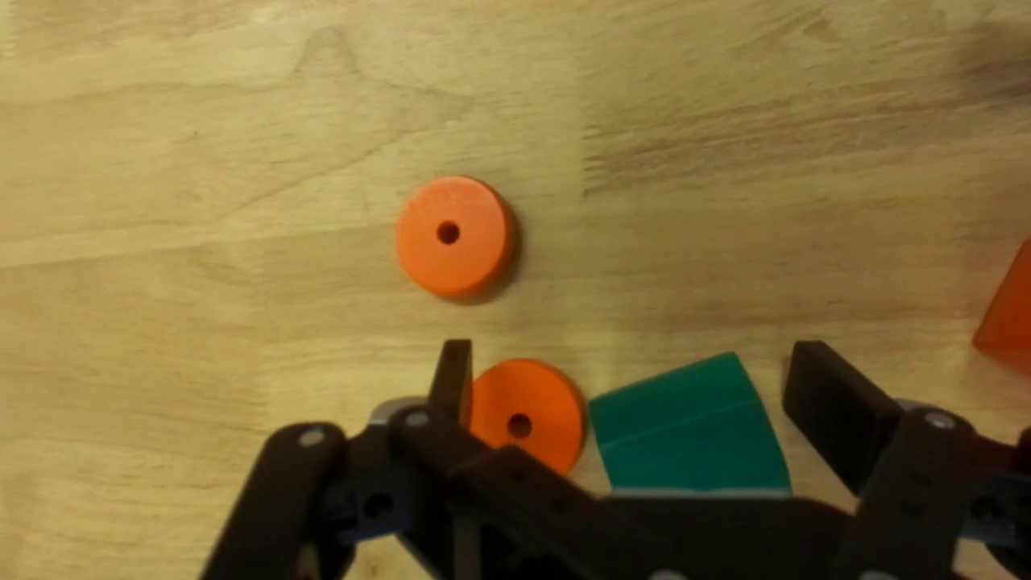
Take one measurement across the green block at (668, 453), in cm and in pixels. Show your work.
True size ≈ 3.9 cm
Opposite edges: (606, 474), (768, 420)
Size in the image = √((768 − 606)² + (474 − 420)²) = 171 px
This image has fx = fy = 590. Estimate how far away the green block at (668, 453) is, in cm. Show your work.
Depth = focal length × true size / size in the image = 590 × 3.9 / 171 = 13.5 cm
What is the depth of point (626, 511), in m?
0.088
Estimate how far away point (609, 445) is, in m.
0.144
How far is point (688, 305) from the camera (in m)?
0.170
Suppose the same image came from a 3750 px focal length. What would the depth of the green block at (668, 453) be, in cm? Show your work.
Depth = focal length × true size / size in the image = 3750 × 3.9 / 171 = 85.5 cm
